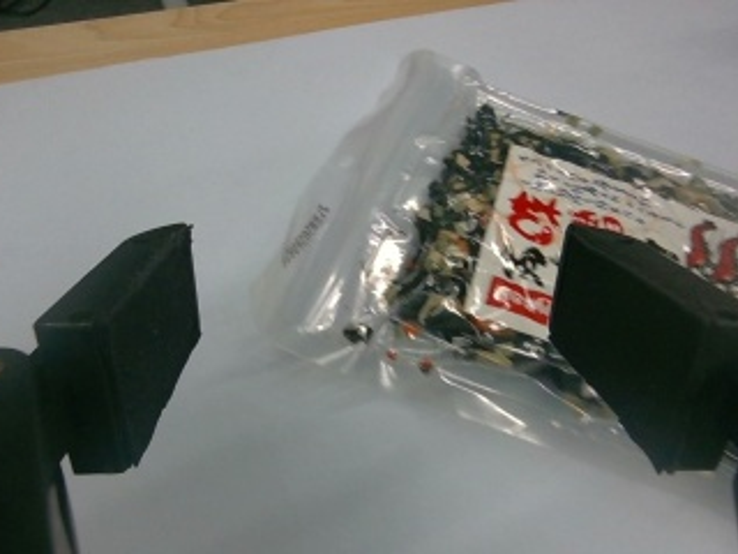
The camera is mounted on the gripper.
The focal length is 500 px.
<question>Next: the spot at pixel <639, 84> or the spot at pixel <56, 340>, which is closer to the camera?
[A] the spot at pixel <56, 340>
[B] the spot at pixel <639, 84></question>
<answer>[A]</answer>
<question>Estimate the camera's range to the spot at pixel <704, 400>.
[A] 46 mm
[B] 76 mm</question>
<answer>[B]</answer>
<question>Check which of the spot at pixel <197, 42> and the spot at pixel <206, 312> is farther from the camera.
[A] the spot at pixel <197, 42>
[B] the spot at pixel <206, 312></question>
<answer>[A]</answer>
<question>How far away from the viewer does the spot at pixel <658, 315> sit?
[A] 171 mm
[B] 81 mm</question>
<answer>[B]</answer>
